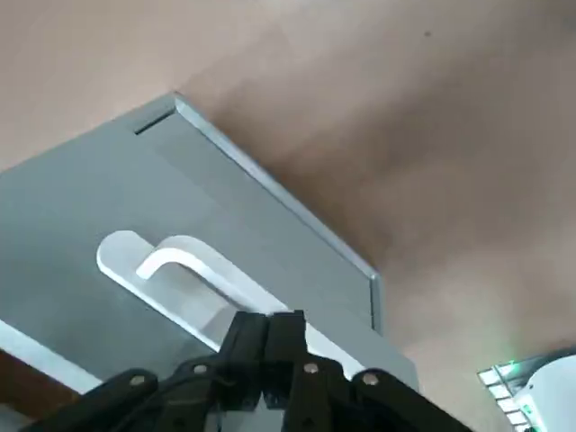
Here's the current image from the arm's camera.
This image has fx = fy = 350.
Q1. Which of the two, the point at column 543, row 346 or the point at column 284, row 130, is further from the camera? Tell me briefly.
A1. The point at column 543, row 346, it's more distant.

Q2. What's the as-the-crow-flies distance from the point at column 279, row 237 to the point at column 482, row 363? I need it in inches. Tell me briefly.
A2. Straight line: 15.8 inches.

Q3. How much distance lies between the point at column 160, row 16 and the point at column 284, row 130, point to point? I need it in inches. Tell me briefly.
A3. Close to 6.6 inches.

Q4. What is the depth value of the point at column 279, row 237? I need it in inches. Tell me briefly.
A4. About 14.5 inches.

